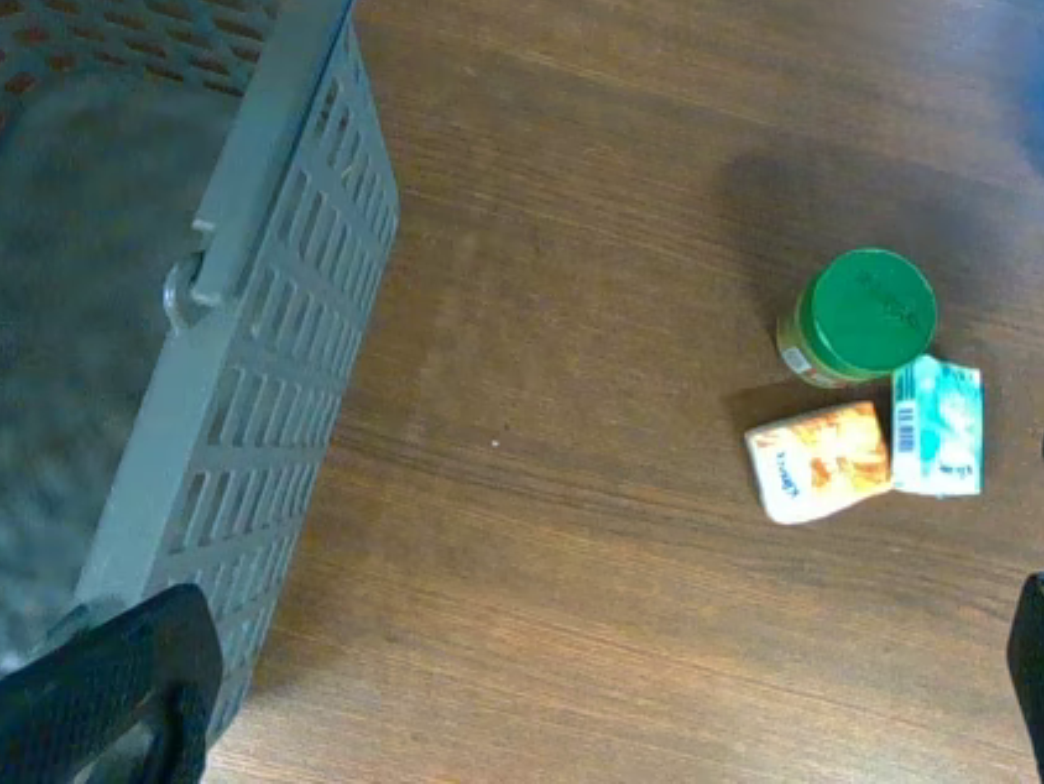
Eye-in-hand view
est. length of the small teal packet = 3.0 inches
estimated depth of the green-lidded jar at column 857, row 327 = 16.5 inches
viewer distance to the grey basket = 19.1 inches
